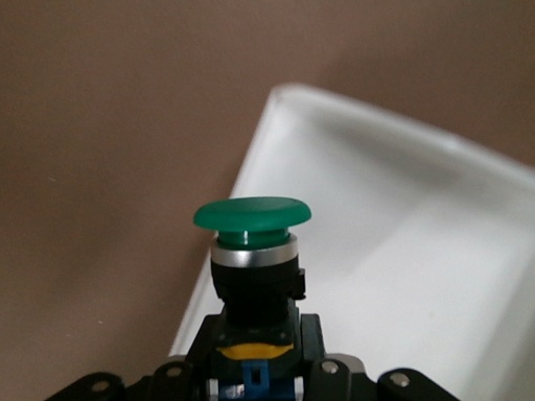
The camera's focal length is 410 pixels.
[request] The length of the green-capped button at column 247, row 222 is what (cm)? Just the number.
[reply] 3.6
